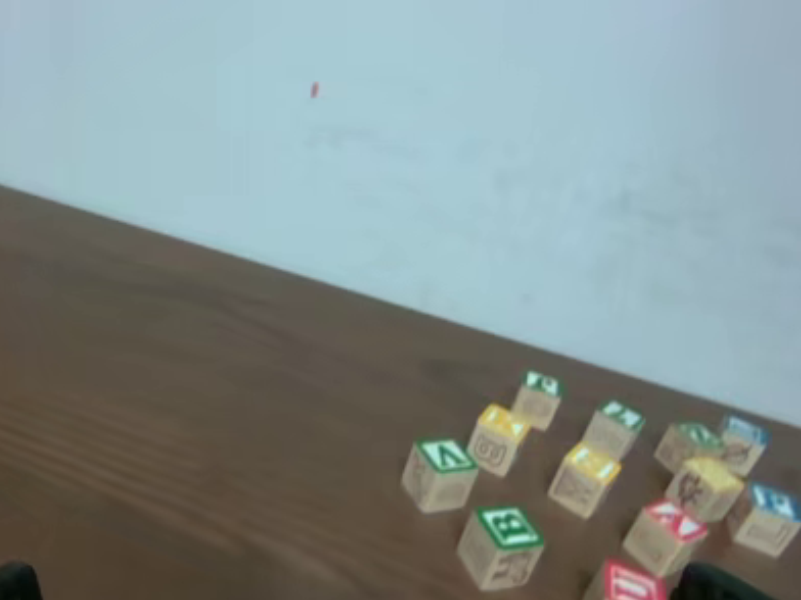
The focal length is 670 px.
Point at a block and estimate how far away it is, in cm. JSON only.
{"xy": [499, 550], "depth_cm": 32.8}
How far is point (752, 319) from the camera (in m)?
0.570
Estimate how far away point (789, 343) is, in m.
0.571
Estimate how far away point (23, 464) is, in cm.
34.9
